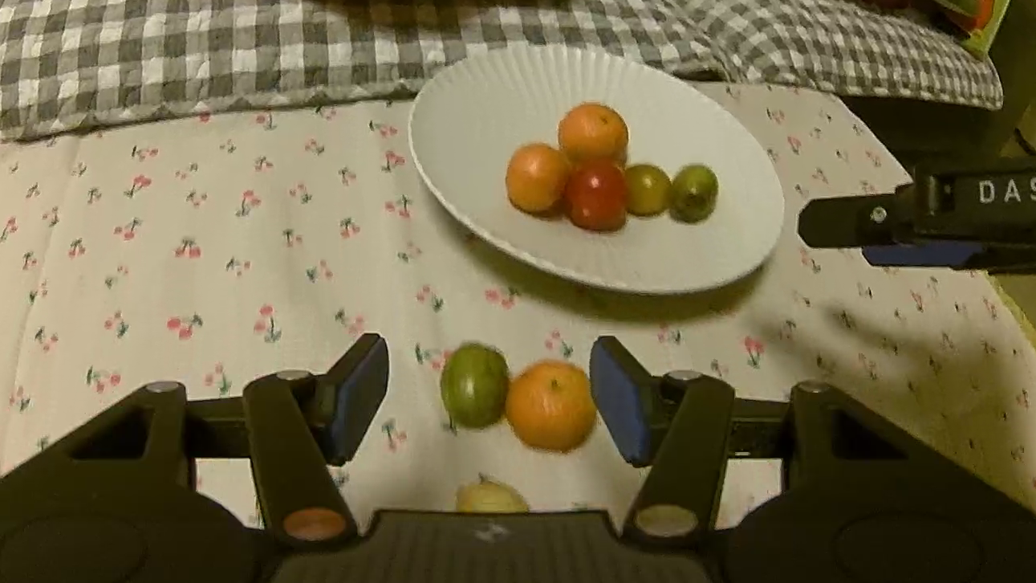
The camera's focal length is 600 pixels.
**Question:** If a portrait-mode effect kept the foreground crisp and blurred the background, which of the red tomato at <596, 194> or the pale fruit at <490, 497> would end up sharper?
**Answer:** The pale fruit.

**Question:** If the true camera distance of the pale fruit at <490, 497> were mistakenly recorded as the distance of the red tomato at <596, 194>, would the recorded value for the red tomato at <596, 194> be too high or too low?
**Answer:** Too low.

**Question:** In standard image coordinates, where y grows downward, which of the green fruit at <474, 385> or the pale fruit at <490, 497> has the smaller y value?
**Answer:** The green fruit.

